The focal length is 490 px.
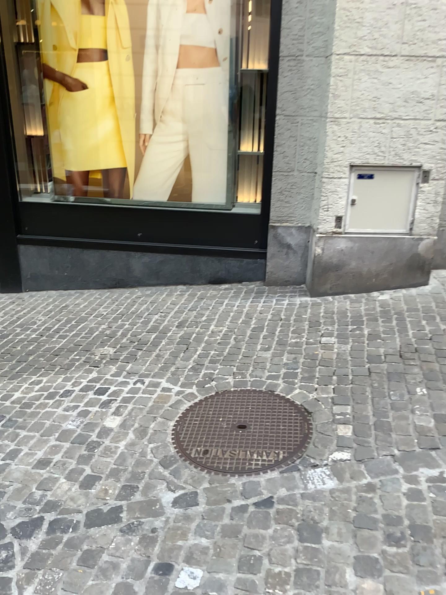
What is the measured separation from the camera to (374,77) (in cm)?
362

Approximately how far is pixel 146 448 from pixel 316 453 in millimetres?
834

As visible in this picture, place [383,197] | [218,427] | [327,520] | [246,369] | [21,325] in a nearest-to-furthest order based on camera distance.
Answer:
[327,520] < [218,427] < [246,369] < [383,197] < [21,325]

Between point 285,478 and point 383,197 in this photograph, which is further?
point 383,197

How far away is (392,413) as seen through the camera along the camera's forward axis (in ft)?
8.40

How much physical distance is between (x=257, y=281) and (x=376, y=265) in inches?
43.2

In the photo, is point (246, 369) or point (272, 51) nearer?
point (246, 369)

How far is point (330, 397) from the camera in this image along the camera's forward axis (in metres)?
2.77

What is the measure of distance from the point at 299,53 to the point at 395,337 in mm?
2326

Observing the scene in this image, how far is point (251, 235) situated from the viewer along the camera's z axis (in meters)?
4.52

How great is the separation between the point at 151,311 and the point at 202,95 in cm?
192

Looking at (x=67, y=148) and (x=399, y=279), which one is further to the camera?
(x=67, y=148)

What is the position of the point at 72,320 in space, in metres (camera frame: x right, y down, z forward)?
(-1.27, 0.25, 4.15)

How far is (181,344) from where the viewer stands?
3.57 meters

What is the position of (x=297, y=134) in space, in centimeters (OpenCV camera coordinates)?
(62, -129, 408)

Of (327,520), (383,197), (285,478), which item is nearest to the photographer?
(327,520)

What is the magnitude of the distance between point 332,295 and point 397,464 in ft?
6.95

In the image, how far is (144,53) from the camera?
4.23 m

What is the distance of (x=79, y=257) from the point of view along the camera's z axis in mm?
4801

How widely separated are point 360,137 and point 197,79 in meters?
1.50

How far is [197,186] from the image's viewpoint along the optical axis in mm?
4551

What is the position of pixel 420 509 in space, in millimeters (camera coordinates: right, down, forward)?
(788, 866, 1955)

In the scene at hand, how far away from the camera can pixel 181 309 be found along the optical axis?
4203 mm
